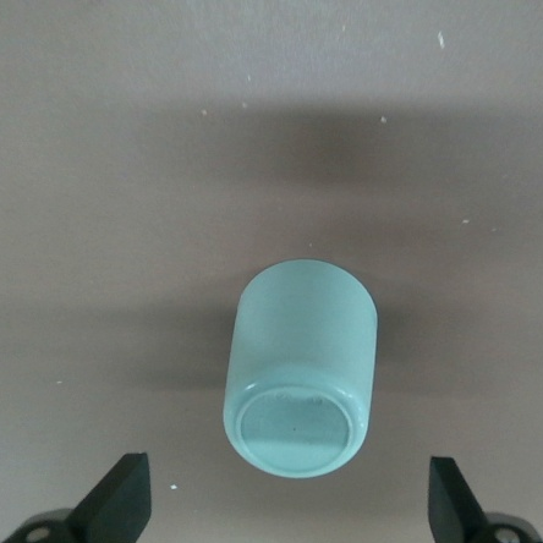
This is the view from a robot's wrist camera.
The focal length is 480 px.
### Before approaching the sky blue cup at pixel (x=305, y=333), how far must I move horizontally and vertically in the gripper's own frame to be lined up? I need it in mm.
right 3; up 40

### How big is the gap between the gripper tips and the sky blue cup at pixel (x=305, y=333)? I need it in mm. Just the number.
54

